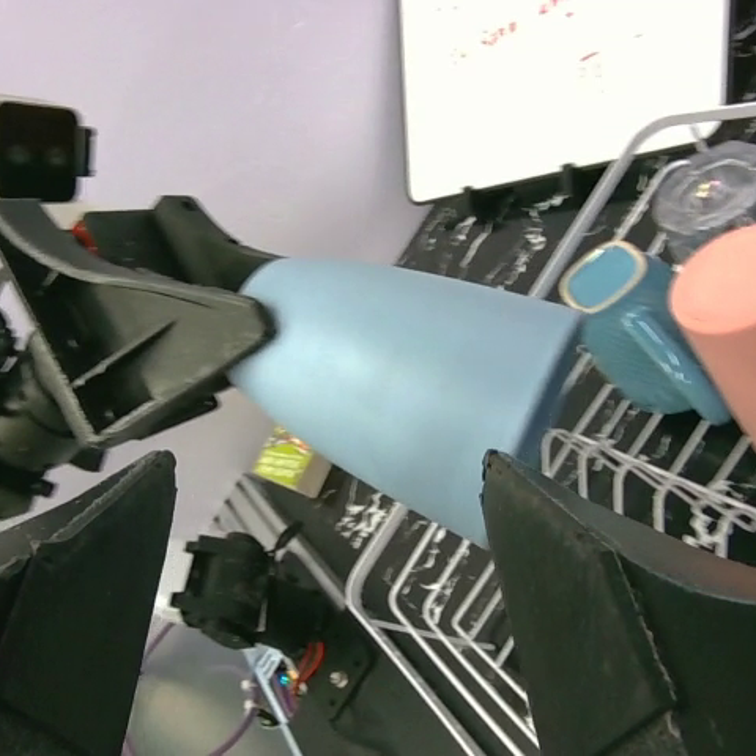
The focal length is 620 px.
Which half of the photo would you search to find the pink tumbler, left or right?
right
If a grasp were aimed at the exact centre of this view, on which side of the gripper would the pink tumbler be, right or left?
right
